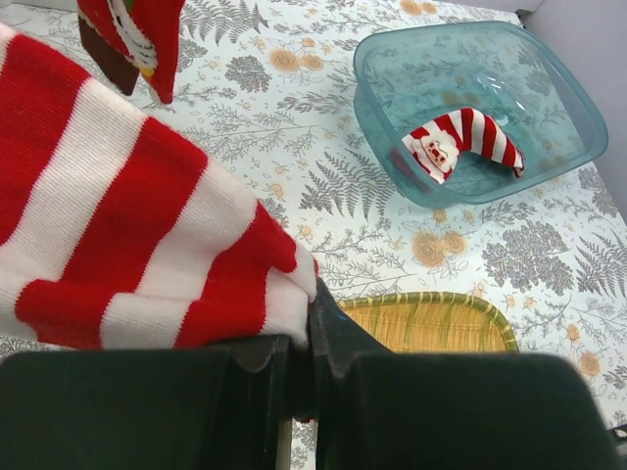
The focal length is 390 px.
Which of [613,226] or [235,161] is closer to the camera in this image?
[235,161]

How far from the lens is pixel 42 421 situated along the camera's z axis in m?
0.031

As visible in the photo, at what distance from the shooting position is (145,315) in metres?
0.082

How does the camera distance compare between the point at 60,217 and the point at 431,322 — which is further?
the point at 431,322

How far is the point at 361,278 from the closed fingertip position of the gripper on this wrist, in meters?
0.280

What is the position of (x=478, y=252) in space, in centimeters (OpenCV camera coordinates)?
(21.8, 1.7, 48.2)

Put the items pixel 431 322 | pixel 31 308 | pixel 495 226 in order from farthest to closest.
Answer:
1. pixel 495 226
2. pixel 431 322
3. pixel 31 308

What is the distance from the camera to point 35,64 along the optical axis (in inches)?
3.14

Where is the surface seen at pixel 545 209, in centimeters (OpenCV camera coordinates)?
(34.5, -4.3, 54.8)

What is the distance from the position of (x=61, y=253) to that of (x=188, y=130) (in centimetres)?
37.8

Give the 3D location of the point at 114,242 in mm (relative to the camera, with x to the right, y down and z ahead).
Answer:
(-44, 1, 87)

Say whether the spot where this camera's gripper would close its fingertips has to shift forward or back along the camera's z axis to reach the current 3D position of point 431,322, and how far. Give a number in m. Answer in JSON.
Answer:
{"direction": "forward", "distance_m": 0.255}

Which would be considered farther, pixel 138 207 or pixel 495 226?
pixel 495 226

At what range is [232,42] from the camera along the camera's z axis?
0.504m

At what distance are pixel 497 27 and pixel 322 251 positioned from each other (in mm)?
455

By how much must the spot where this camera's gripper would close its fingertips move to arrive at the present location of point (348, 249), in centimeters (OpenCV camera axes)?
(4.9, -0.6, 28.1)

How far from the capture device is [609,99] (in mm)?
634

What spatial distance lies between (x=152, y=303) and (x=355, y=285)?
1.130 ft

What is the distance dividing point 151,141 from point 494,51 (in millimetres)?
696

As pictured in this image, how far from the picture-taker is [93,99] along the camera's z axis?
0.082m

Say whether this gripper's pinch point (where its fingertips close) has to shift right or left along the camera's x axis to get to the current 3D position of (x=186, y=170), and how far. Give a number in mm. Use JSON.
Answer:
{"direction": "left", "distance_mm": 26}

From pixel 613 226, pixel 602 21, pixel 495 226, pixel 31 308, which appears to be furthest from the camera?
pixel 602 21

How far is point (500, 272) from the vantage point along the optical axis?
0.479 m

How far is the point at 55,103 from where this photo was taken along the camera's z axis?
8.1 centimetres

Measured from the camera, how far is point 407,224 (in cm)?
46.7

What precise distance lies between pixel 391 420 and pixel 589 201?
27.64 inches

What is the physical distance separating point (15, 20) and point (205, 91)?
218 mm
